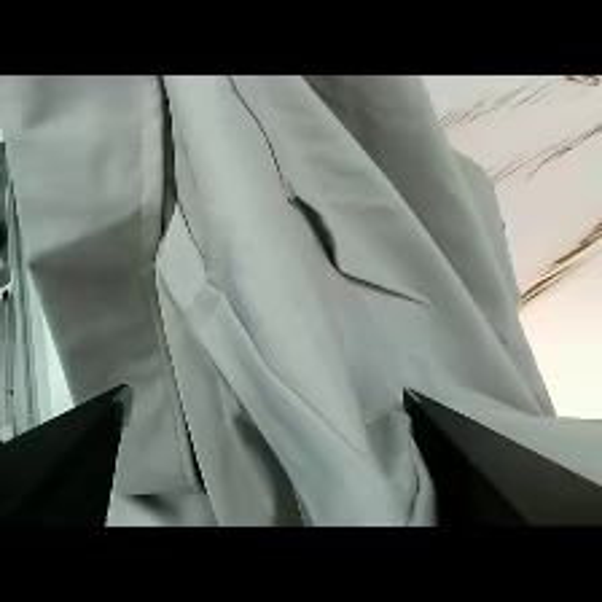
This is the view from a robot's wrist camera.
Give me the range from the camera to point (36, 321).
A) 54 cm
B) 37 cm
A) 54 cm
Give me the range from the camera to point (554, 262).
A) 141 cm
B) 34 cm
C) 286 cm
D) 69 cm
B) 34 cm
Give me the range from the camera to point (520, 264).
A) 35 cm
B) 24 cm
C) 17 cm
A) 35 cm
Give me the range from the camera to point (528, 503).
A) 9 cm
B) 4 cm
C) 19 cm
A) 9 cm
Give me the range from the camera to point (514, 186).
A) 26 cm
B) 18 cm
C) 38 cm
C) 38 cm
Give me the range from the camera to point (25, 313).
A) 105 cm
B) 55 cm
B) 55 cm
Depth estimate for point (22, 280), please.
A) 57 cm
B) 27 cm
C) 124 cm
A) 57 cm
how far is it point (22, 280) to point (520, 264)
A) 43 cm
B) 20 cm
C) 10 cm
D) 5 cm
A) 43 cm
